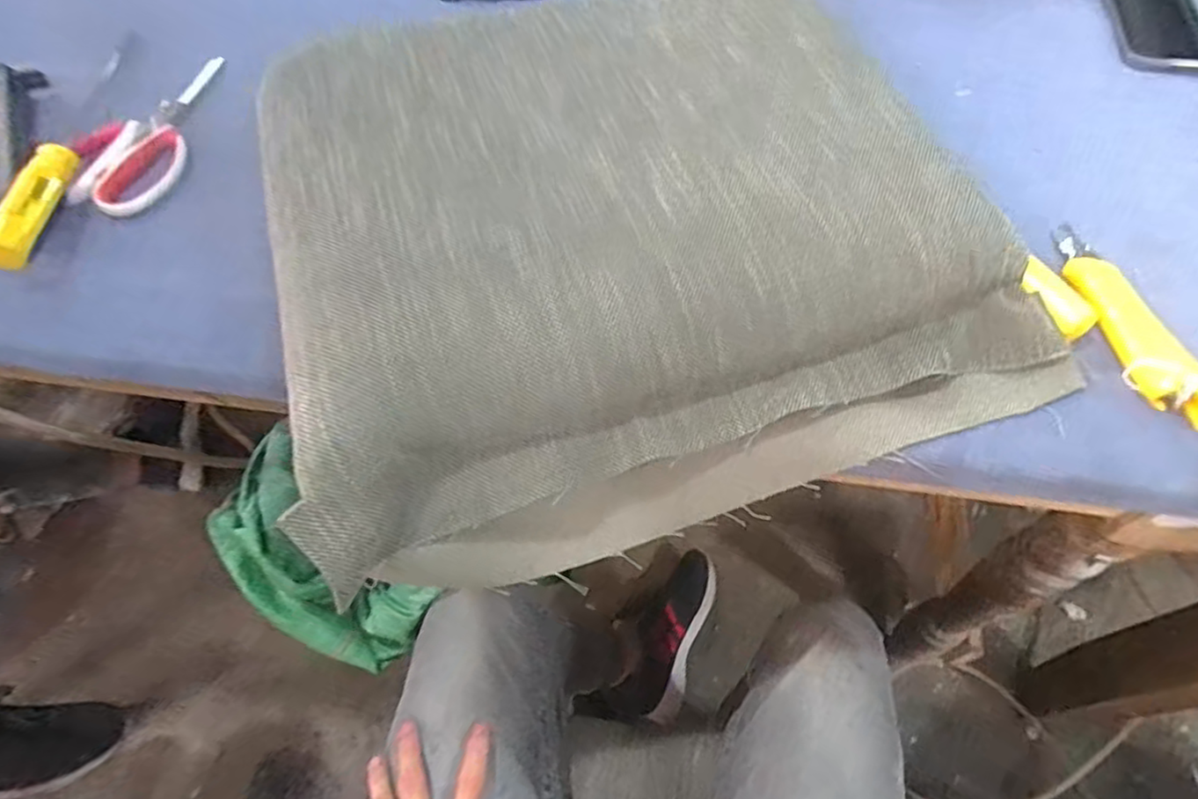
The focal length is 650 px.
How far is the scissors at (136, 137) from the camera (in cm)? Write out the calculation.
Opposite edges: (69, 204), (226, 60)
True size across the view ≈ 16.2 cm
Size in the image = √((226 - 69)² + (204 - 60)²) = 213 px
Depth = focal length · true size / size in the image = 650 · 16.2 / 213 = 49.4 cm
